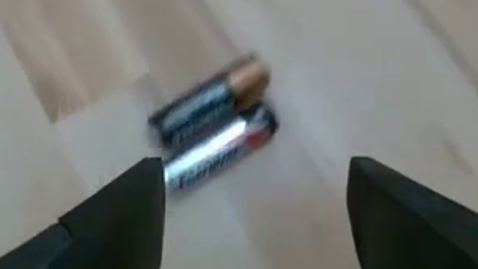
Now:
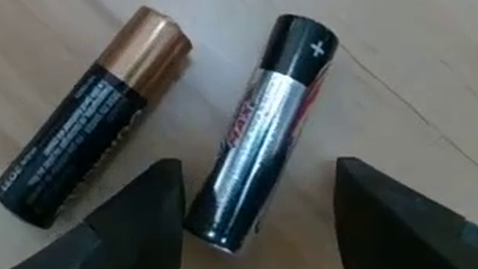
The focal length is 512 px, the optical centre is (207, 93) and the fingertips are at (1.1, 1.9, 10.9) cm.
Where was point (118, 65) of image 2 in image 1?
[231, 77]
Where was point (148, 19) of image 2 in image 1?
[255, 53]
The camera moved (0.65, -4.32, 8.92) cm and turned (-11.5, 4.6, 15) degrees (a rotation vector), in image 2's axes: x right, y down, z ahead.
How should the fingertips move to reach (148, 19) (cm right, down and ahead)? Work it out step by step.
Same point in image 1: (255, 53)
Lens distortion: small
Without the rotation = (255, 53) rotated by (11.5, -4.6, -15) degrees = (189, -58)
Shift in y = -58 − 19 = -77 px
Pixels from centre = -58 − 93 = -151 px
Depth = (focal length × move down − pixels from centre × move ahead) ÷ shift = (512 × (-4.32) − (-151) × 8.92) ÷ (-77) = (-2211.84 − (-1346.92)) ÷ (-77) = -864.92 ÷ (-77) = 11.2 cm
Right of the camera = (x − centre x) × depth ÷ focal length = (148 − 207) × 11.2 ÷ 512 = -1.3 cm
Down from the camera = (y − centre y) × depth ÷ focal length = (19 − 93) × 11.2 ÷ 512 = -1.6 cm
From the fingertips = (right, down, depth) − fingertips = (-1.3, -1.6, 11.2) − (1.1, 1.9, 10.9) = (-2.4, -3.5, 0.3) cm
Between the fingers? no
